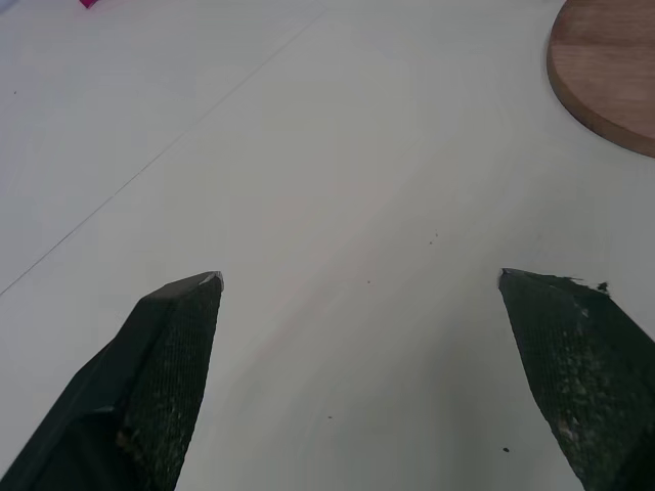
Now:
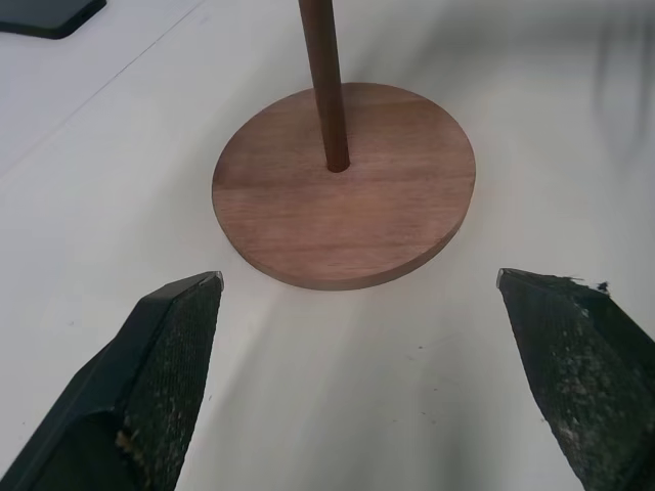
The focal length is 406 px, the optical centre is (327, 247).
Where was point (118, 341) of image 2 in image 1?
on the gripper
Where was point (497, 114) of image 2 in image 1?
out of view
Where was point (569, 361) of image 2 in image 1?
on the gripper
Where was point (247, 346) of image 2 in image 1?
[576, 200]
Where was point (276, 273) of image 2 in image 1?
[620, 137]
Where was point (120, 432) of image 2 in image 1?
on the gripper
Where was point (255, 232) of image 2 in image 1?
[597, 92]
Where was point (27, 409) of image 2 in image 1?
[351, 208]
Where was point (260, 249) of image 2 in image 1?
[603, 109]
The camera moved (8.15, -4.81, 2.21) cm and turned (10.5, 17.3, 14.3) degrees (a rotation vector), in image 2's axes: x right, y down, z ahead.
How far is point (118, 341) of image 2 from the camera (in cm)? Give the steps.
Match in image 1: it moves with the camera, so can't triangulate
Depth ≈ 6.6 cm
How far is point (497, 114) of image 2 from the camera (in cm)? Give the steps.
Match in image 1: out of view, so can't triangulate
Depth ≈ 23.1 cm
